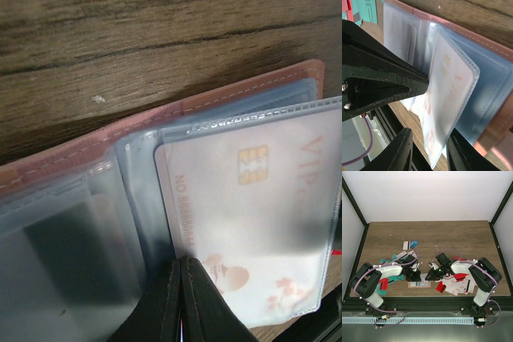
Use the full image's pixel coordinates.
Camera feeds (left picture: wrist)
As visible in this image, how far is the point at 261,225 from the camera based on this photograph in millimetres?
93

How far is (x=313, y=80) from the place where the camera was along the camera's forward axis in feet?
0.29

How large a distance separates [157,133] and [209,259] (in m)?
0.05

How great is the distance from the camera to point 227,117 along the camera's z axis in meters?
0.08

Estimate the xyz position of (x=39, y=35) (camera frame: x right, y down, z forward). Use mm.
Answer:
(-26, -27, 55)

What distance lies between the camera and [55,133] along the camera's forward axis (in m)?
0.06

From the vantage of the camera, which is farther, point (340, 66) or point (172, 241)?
point (340, 66)

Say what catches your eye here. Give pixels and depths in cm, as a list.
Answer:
- card-bearing sleeve (261, 215): 9.1 cm

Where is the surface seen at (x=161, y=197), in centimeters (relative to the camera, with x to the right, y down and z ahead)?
(-0.3, 0.7, 7.8)

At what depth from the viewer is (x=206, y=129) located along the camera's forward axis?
0.07 metres

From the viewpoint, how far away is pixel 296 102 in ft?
0.28

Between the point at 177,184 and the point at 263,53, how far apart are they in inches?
1.93

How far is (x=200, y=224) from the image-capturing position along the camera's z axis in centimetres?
8.6

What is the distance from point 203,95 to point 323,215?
0.06m

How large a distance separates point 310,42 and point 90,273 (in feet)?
0.33

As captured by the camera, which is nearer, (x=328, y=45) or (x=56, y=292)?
(x=56, y=292)

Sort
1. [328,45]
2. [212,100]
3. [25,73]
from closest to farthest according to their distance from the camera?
[25,73], [212,100], [328,45]

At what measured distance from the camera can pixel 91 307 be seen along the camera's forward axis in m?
0.07
